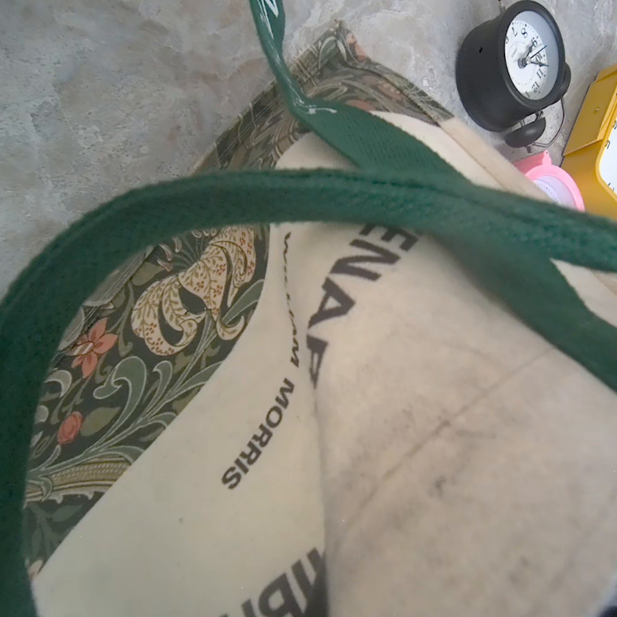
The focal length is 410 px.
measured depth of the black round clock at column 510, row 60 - 360 millimeters
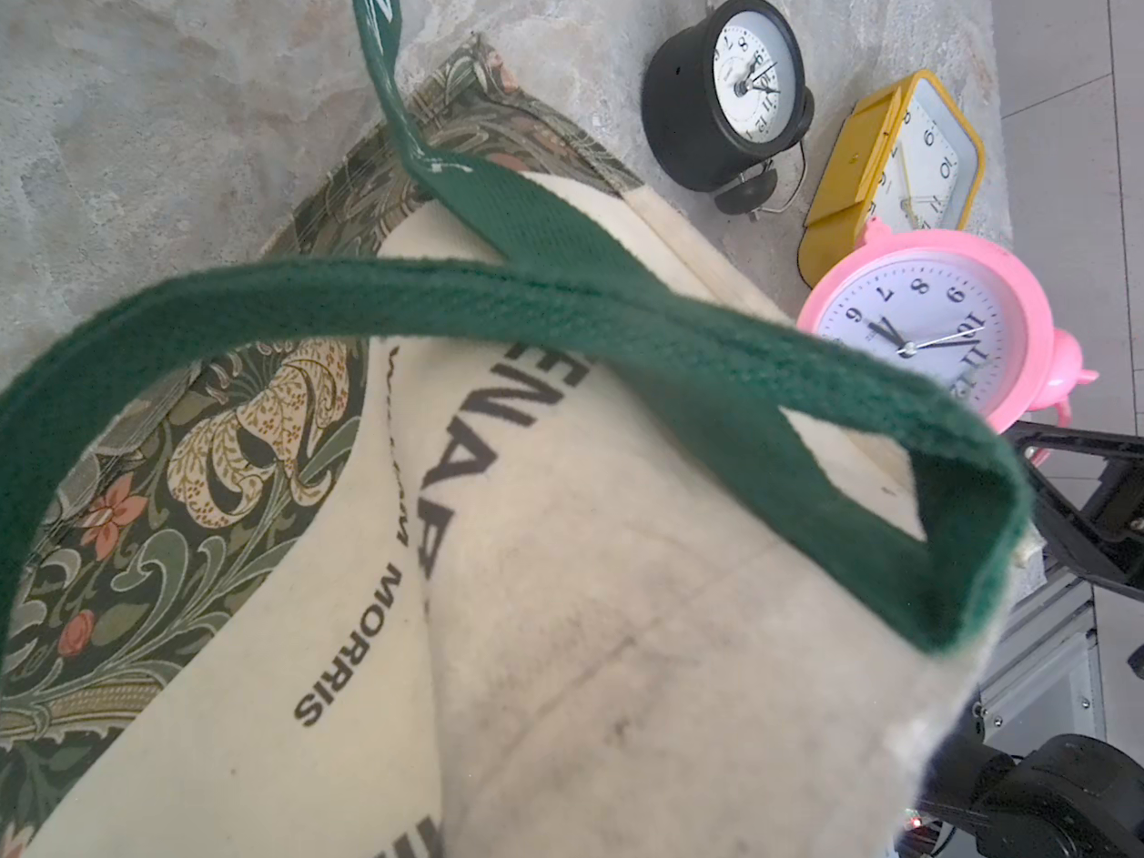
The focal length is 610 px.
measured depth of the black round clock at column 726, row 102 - 367 millimeters
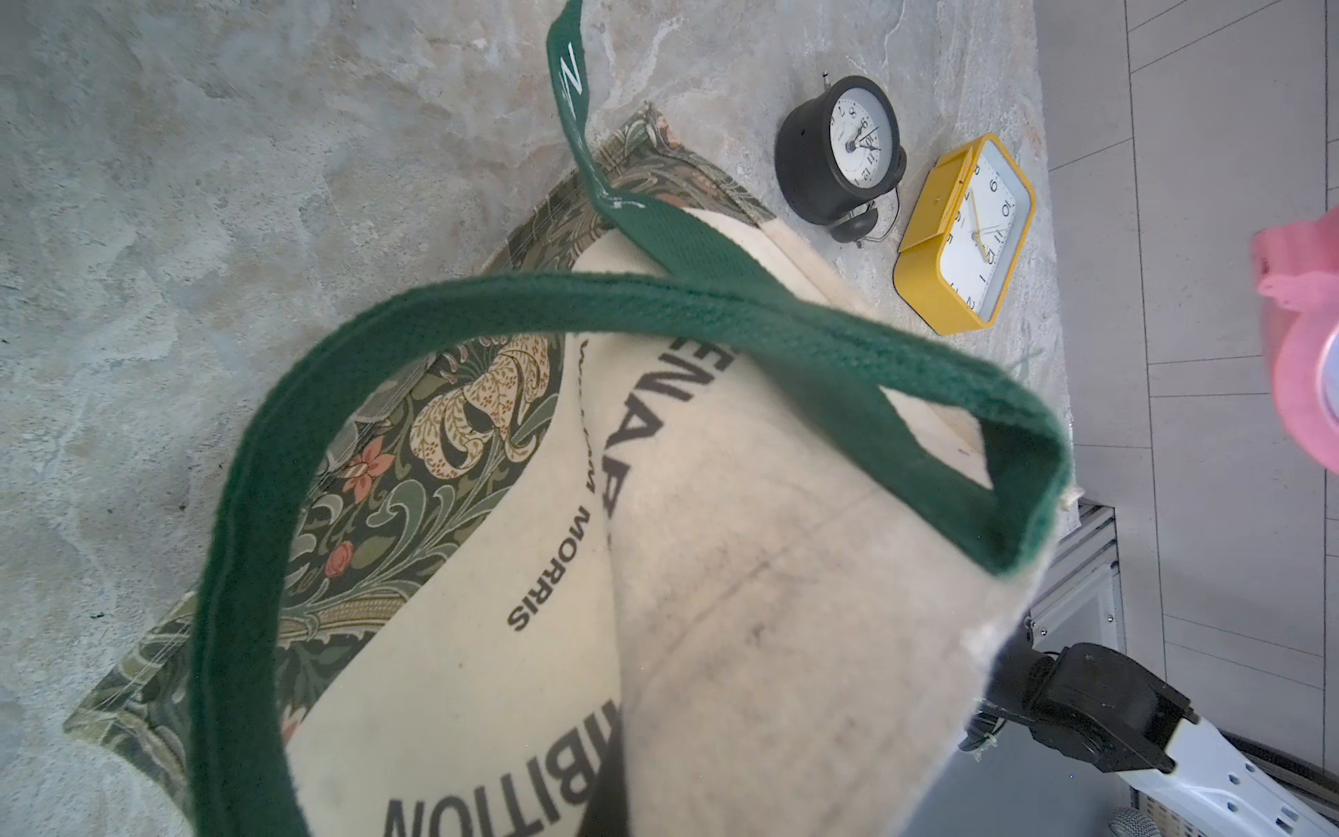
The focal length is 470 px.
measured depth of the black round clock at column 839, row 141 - 369 millimeters
